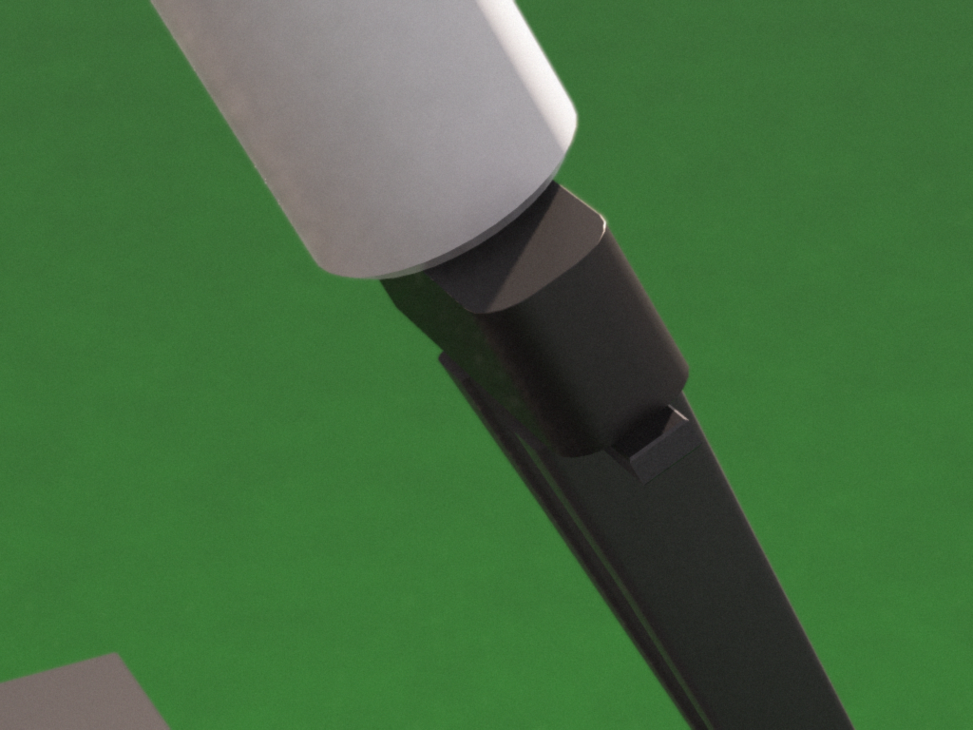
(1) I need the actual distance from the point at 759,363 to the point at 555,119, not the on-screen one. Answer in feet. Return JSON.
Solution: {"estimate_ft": 7.6}
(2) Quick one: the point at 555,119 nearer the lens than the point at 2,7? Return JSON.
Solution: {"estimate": true}
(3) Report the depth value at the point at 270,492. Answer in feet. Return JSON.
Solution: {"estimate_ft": 9.0}
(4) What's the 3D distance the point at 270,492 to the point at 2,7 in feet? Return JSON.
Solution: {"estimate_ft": 2.9}
